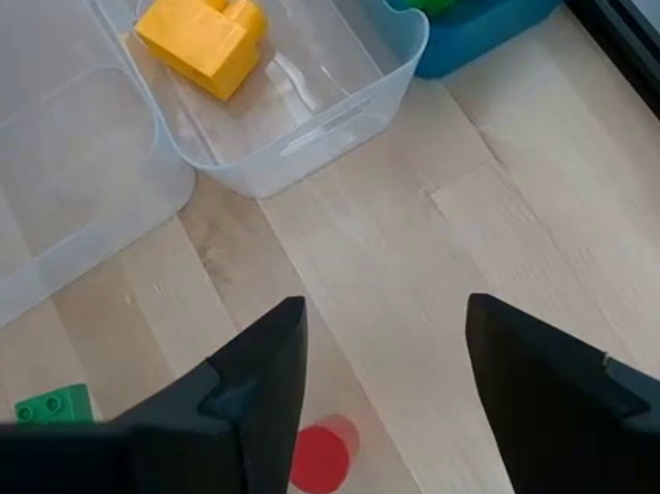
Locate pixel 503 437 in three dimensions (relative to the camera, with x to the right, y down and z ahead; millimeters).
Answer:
(31, 34, 89)

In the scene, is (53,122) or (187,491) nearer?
(187,491)

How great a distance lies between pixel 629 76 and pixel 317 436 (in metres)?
0.287

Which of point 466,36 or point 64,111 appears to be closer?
point 466,36

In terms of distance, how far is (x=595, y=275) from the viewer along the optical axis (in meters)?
0.290

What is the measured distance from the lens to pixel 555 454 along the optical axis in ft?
0.234

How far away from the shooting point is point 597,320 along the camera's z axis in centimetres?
28.5

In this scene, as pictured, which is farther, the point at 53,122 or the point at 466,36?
the point at 53,122

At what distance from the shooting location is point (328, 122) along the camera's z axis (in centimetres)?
24.7

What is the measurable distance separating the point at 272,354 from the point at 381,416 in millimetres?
228

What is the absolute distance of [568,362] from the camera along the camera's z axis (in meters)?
0.072

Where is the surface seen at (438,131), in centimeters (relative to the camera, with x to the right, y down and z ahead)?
(6.9, -7.3, 31.4)

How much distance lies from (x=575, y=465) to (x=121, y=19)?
383 millimetres

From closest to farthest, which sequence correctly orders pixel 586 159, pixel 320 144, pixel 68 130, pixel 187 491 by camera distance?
pixel 187 491 → pixel 320 144 → pixel 586 159 → pixel 68 130

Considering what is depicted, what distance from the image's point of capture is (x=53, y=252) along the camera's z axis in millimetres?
274

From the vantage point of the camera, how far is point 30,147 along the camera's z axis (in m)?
0.334

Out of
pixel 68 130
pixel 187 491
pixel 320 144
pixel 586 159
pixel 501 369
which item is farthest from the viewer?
pixel 68 130

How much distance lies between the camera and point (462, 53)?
0.298 metres

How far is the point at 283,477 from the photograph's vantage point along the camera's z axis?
83mm

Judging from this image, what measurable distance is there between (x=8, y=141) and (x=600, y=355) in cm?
37.6

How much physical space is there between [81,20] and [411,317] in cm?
27.1

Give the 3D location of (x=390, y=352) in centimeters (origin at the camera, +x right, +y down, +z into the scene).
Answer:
(3.5, 6.2, 29.1)

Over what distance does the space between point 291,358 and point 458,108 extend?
270 mm
